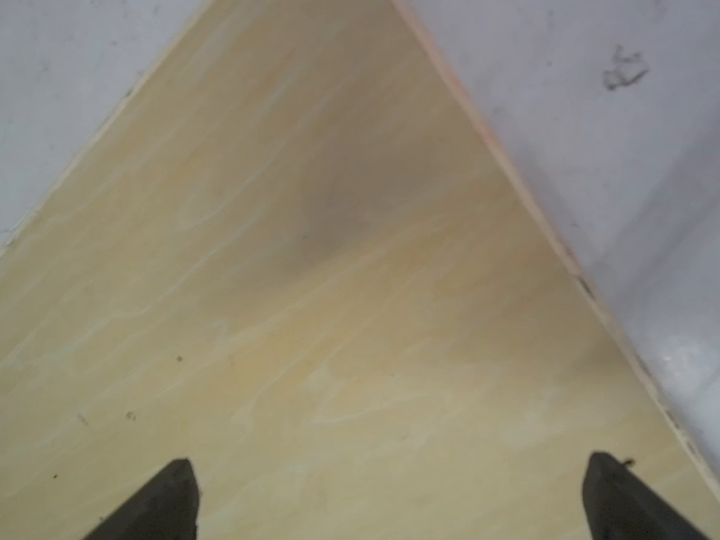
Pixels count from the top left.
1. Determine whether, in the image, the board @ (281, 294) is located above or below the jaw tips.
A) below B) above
B)
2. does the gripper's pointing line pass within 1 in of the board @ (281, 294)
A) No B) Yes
A)
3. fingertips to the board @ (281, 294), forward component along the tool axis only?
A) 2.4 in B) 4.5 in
A)
